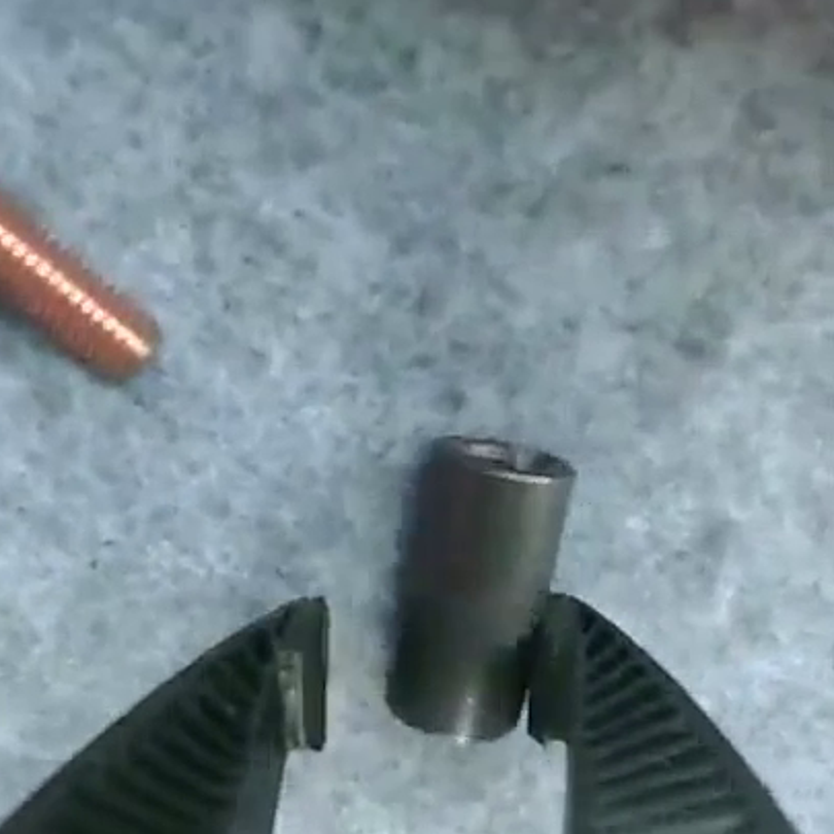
In the real world, how long is the black sleeve (millimetres)? Answer: 36 mm
I'd like the distance from the camera to the black sleeve. Answer in millimetres. Answer: 106 mm
